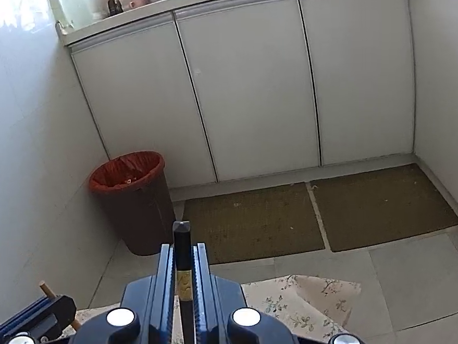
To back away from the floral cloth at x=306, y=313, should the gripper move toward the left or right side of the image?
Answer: Left.
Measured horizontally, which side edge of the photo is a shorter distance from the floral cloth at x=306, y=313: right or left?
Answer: Right.
